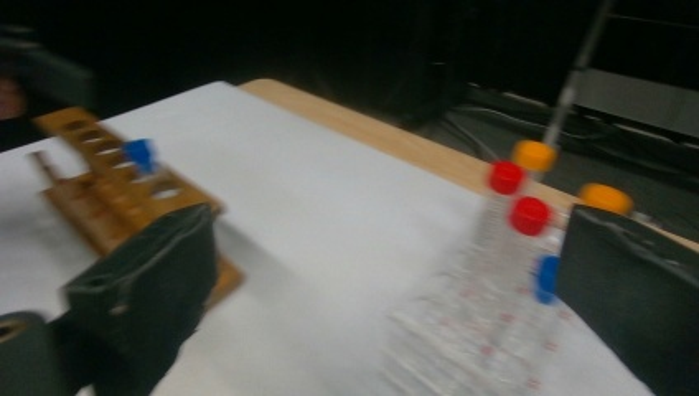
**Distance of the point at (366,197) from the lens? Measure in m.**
0.387 meters

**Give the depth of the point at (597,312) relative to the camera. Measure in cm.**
7.4 centimeters

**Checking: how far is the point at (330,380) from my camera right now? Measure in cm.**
23.6 centimeters

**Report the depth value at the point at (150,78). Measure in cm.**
111.2 centimeters

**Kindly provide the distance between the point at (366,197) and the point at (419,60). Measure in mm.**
1290 millimeters

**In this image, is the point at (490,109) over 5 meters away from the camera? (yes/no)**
No

